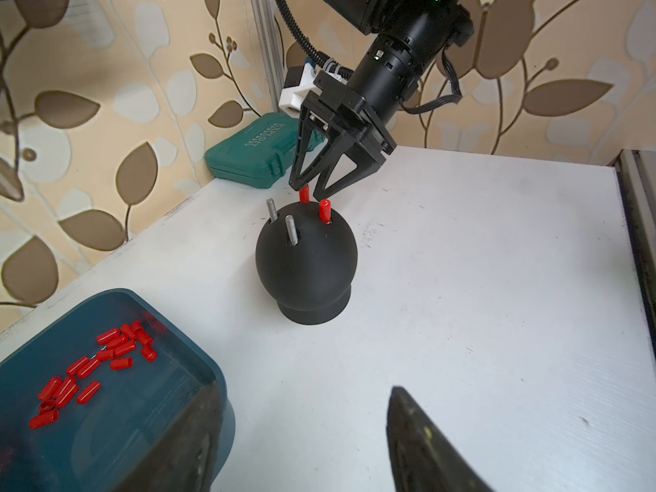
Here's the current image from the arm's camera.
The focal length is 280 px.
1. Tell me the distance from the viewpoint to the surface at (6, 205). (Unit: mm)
351 mm.
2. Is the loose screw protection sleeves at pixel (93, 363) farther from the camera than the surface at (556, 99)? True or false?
False.
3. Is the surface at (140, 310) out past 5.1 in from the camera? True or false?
True.
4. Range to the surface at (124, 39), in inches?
17.0 in.
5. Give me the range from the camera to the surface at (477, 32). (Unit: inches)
20.2 in.
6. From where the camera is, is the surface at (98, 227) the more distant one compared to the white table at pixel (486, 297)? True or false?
True.
